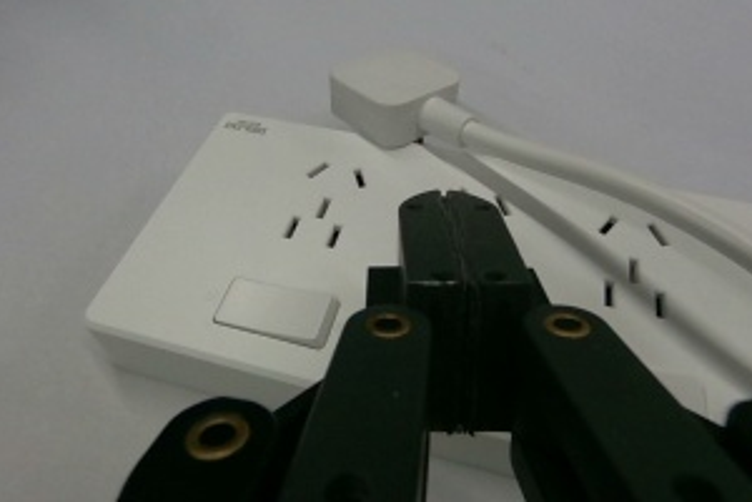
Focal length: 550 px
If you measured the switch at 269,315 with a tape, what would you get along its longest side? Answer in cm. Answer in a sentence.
Based on the photo, the length of the switch at 269,315 is estimated at 2.9 cm.
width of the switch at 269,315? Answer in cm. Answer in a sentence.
The switch at 269,315 is roughly 1.3 cm across.
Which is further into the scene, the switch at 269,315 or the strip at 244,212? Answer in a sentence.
In this photo, of the switch at 269,315 and the strip at 244,212, the more distant one is the strip.
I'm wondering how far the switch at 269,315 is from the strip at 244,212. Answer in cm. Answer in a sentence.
Measured in 3D, the distance from the strip at 244,212 to the switch at 269,315 is 3.6 cm.
